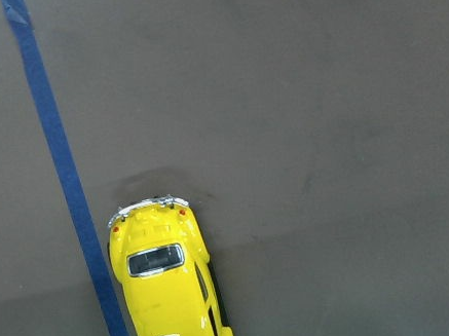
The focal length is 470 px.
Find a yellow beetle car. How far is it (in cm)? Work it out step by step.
Pixel: (157, 251)
Edge pixels: (131, 314), (214, 287)
Span in pixels = sqrt((214 - 131)^2 + (314 - 287)^2) = 87 px
Physical span: about 4.0 cm
Distance = focal length * physical span / span in pixels = 470 * 4.0 / 87 = 21.6 cm
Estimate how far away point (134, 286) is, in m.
0.210
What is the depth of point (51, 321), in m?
0.250
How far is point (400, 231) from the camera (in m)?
0.226
